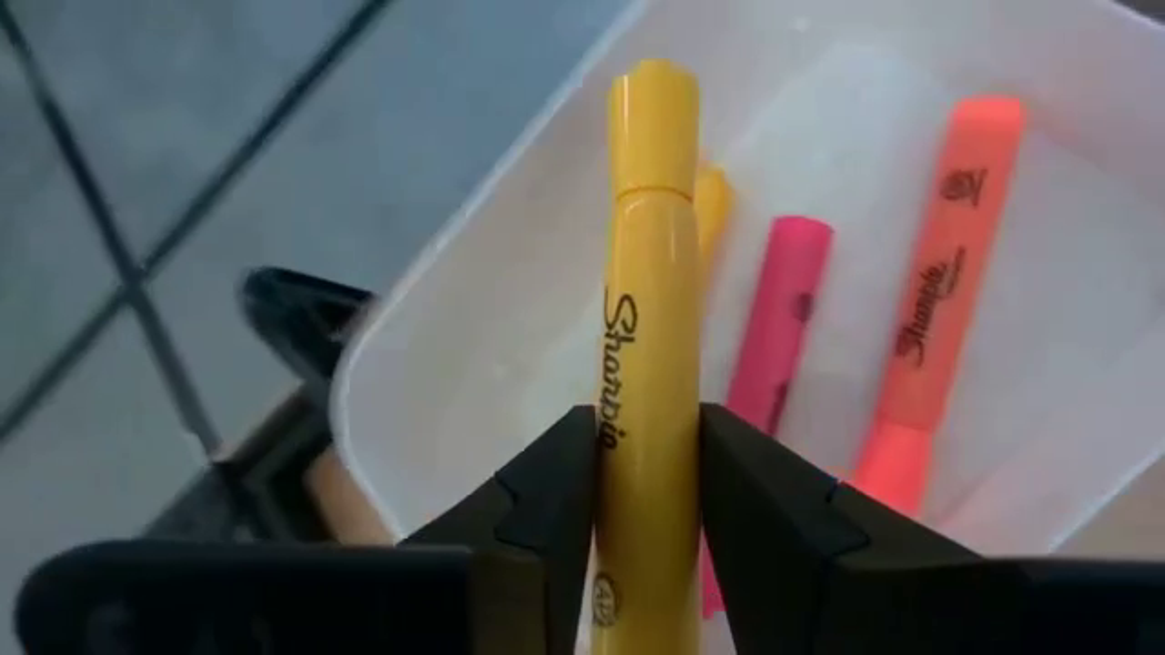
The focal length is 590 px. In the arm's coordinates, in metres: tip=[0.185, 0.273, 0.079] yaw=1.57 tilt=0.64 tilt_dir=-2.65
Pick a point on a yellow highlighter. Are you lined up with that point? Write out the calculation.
Yellow highlighter: at (654, 239)
Spot straight below the gripper: (642, 436)
Offset right in the picture ~ 0.007 m
Offset up in the picture ~ 0.031 m
Picture right, in the arm's axes = (cos(yaw), sin(yaw)) = (cos(1.57), sin(1.57)) = (0.001, 1.000)
Picture up, in the arm's axes = (-sin(yaw), cos(yaw)) = (-1.000, 0.001)
Move = offset right * picture right + offset up * picture up = 0.007 * (0.001, 1.000) + 0.031 * (-1.000, 0.001) = (-0.031, 0.007) m
Target = tip + move = (0.185, 0.273) + (-0.031, 0.007) = (0.154, 0.280) m
Distance to move = sqrt((-0.031)**2 + 0.007**2) = 0.032 m
Lined up (within 0.02 m)? 0.032 >= 0.02, so no
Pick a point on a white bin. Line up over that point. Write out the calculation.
White bin: at (476, 239)
Spot straight below the gripper: (642, 436)
Offset right in the picture ~ -0.041 m
Offset up in the picture ~ 0.046 m
Picture right, in the arm's axes = (cos(yaw), sin(yaw)) = (cos(1.57), sin(1.57)) = (0.001, 1.000)
Picture up, in the arm's axes = (-sin(yaw), cos(yaw)) = (-1.000, 0.001)
Move = offset right * picture right + offset up * picture up = -0.041 * (0.001, 1.000) + 0.046 * (-1.000, 0.001) = (-0.046, -0.041) m
Target = tip + move = (0.185, 0.273) + (-0.046, -0.041) = (0.139, 0.232) m
Distance to move = sqrt((-0.046)**2 + (-0.041)**2) = 0.062 m
Lined up before moving (within 0.02 m)? 0.062 >= 0.02, so no
